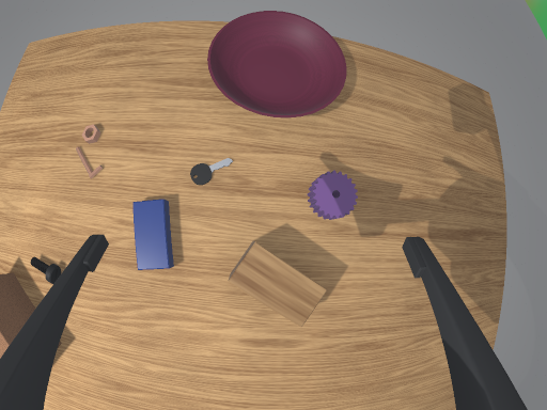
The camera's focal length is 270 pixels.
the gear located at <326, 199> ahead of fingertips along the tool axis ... 15.2 cm
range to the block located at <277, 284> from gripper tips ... 14.8 cm
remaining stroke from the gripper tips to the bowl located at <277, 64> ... 27.9 cm
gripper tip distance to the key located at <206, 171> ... 20.1 cm
